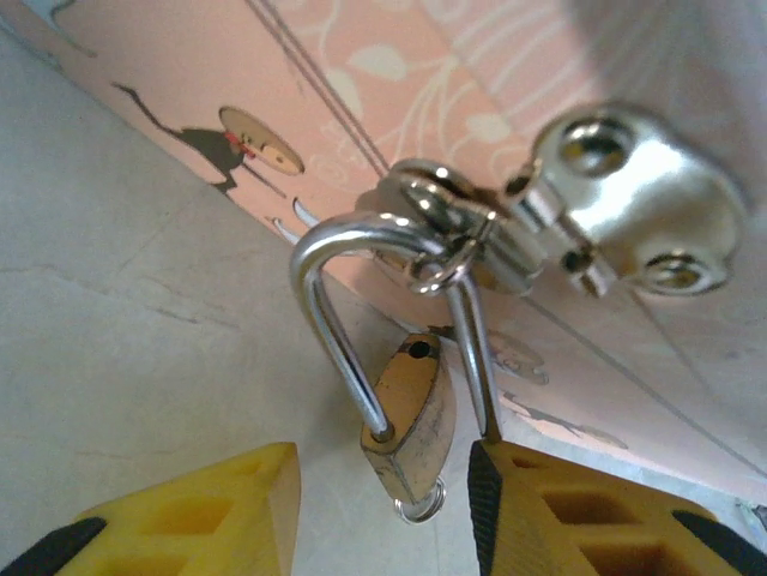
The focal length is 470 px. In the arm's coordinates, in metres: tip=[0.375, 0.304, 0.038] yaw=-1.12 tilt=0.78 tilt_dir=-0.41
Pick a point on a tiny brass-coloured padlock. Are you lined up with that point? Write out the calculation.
Tiny brass-coloured padlock: at (415, 420)
Spot straight below the gripper: (385, 467)
Gap right in the image ~ 0.007 m
Gap up in the image ~ 0.009 m
Image right, in the arm's axes = (cos(yaw), sin(yaw)) = (cos(-1.12), sin(-1.12)) = (0.436, -0.900)
Image up, in the arm's axes = (-sin(yaw), cos(yaw)) = (0.900, 0.436)
Move = gap right * image right + gap up * image up = 0.007 * (0.436, -0.900) + 0.009 * (0.900, 0.436) = (0.011, -0.002) m
New position = tip + move = (0.375, 0.304) + (0.011, -0.002) = (0.386, 0.302) m
Distance to move = sqrt(0.011**2 + (-0.002)**2) = 0.011 m
Lined up (within 0.02 m)? 0.011 < 0.02, so yes
